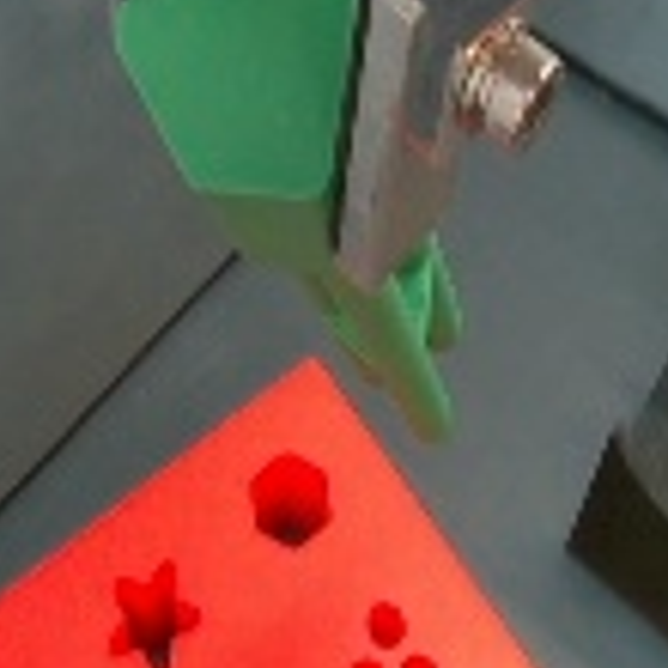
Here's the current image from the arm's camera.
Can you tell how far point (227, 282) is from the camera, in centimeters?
Depth: 53.0cm.
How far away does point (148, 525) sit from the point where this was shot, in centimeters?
About 40.3cm from the camera.
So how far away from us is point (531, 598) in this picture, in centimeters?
45.6cm, roughly.
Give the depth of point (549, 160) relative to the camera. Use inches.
Its depth is about 23.2in.
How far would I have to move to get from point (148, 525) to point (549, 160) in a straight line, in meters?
Roughly 0.310m.
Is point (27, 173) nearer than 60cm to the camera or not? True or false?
True
